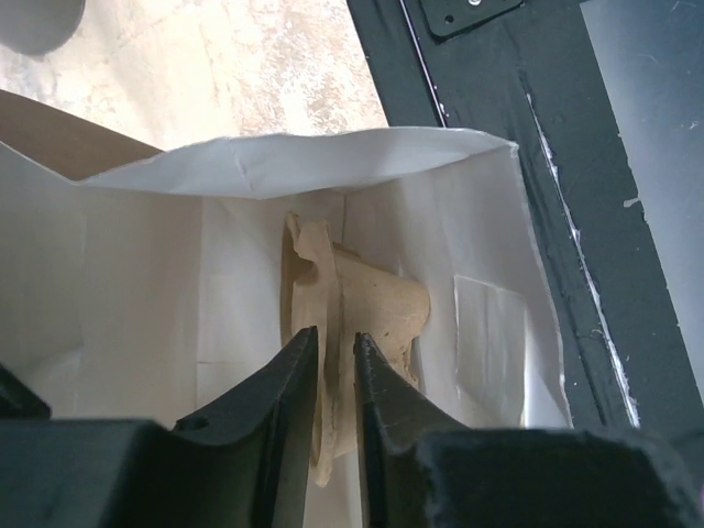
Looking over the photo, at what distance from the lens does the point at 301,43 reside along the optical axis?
1.114ft

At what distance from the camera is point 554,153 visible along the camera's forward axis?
312 millimetres

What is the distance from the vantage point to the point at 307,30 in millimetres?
338

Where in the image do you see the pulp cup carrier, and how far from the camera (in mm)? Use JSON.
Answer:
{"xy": [380, 303], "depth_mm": 115}

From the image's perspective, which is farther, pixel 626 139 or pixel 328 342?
pixel 626 139

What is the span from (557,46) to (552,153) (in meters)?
0.075

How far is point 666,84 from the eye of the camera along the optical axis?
0.972ft

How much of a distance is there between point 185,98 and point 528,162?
28.2 cm

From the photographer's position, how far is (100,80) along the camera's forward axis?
368 millimetres

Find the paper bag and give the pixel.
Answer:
(143, 286)

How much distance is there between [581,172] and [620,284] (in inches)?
3.46

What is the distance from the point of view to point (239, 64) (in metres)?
0.349

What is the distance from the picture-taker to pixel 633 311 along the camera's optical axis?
314 mm

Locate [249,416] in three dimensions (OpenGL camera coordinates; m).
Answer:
(-0.019, -0.026, -0.075)

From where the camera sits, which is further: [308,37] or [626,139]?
[308,37]

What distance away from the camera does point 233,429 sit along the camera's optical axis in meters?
0.068

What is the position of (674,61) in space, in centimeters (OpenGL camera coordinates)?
(21.9, 14.3, -29.4)

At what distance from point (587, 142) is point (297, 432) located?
0.306 m
